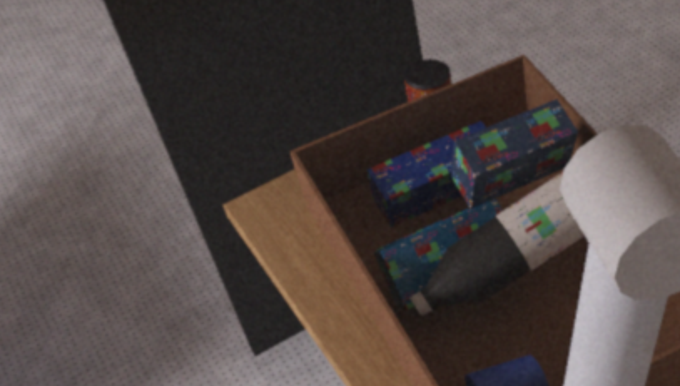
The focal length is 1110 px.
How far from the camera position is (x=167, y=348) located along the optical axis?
8.428ft

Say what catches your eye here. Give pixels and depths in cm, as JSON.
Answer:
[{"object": "bottle", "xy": [502, 249], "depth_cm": 143.4}, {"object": "box", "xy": [513, 152], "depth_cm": 150.1}]

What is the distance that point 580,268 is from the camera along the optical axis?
156.1cm

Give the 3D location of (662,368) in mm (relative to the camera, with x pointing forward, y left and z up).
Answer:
(1307, -391, -213)

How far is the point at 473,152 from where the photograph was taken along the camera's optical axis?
4.934ft

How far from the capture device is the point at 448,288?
1.451 meters

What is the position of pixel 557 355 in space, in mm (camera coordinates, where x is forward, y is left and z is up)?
(1464, -292, -218)

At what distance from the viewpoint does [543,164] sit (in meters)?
1.552

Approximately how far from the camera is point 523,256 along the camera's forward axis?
4.713 ft

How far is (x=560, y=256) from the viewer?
158.4cm

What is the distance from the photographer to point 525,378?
136.2cm

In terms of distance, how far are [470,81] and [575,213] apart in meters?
0.778
